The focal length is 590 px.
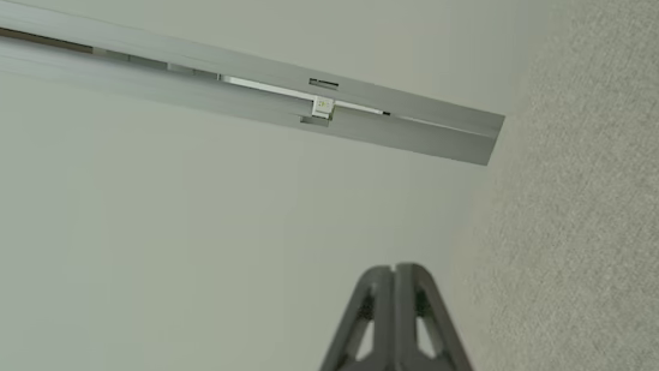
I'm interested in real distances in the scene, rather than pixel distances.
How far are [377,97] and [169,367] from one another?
1.807 ft

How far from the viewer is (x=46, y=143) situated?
0.769 meters

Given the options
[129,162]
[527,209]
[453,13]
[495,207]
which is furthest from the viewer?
[129,162]

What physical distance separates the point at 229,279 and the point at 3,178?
0.320 meters

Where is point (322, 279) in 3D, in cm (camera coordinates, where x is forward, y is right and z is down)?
(86.4, -0.9, 13.8)

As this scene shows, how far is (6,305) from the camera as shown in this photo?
88.7 centimetres

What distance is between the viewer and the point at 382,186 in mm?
795

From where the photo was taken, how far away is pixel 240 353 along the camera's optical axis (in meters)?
0.932

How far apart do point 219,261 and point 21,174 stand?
0.901 ft

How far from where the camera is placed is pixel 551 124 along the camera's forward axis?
0.327 m

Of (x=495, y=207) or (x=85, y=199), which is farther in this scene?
(x=85, y=199)

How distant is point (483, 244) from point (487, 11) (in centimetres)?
37.8

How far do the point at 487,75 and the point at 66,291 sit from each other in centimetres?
65.8

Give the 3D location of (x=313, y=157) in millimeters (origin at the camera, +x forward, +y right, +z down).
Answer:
(776, -18, -35)

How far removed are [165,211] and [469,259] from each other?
0.508 m

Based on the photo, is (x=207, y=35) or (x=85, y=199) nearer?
(x=207, y=35)

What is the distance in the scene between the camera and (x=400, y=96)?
28.69 inches

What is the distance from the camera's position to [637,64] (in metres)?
0.254

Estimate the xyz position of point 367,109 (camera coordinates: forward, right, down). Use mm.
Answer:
(739, 49, -92)

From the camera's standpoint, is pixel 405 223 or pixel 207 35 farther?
pixel 405 223

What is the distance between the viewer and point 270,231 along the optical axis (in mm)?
827

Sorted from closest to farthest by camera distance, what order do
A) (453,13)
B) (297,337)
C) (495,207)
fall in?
(495,207)
(453,13)
(297,337)

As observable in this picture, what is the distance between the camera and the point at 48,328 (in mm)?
906
